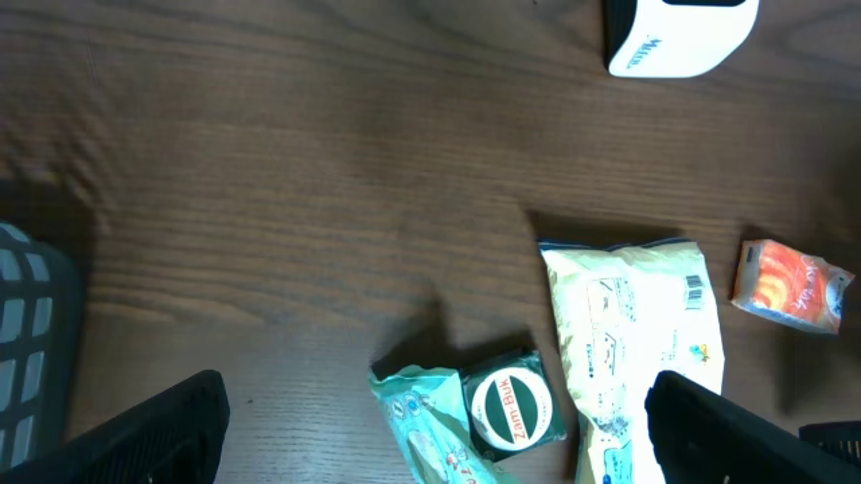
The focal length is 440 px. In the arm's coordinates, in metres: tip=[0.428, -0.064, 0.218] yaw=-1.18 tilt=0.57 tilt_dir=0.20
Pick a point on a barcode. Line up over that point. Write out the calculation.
Barcode: pixel (692, 280)
Where the gripper would land: (395, 322)
Offset right in the picture: about 0.199 m
Offset up in the picture: about 0.032 m
Picture right, in the arm's axes = (cos(yaw), sin(yaw)) = (cos(-1.18), sin(-1.18)) = (0.381, -0.925)
Picture up, in the arm's axes = (-sin(yaw), cos(yaw)) = (0.925, 0.381)
Move = offset right * picture right + offset up * picture up = 0.199 * (0.381, -0.925) + 0.032 * (0.925, 0.381) = (0.105, -0.172) m
New position = tip + move = (0.428, -0.064) + (0.105, -0.172) = (0.533, -0.236) m
Length of the move = sqrt(0.105^2 + (-0.172)^2) = 0.202 m
Lined up to begin with (within 0.02 m)? 0.202 >= 0.02, so no
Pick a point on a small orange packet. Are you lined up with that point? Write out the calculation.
Small orange packet: pixel (790, 287)
Where the gripper would land: (395, 322)
Offset right in the picture: about 0.285 m
Offset up in the picture: about 0.028 m
Picture right, in the arm's axes = (cos(yaw), sin(yaw)) = (cos(-1.18), sin(-1.18)) = (0.381, -0.925)
Picture up, in the arm's axes = (-sin(yaw), cos(yaw)) = (0.925, 0.381)
Move = offset right * picture right + offset up * picture up = 0.285 * (0.381, -0.925) + 0.028 * (0.925, 0.381) = (0.134, -0.253) m
New position = tip + move = (0.428, -0.064) + (0.134, -0.253) = (0.562, -0.317) m
Length of the move = sqrt(0.134^2 + (-0.253)^2) = 0.286 m
Lined up (within 0.02 m)? 0.286 >= 0.02, so no
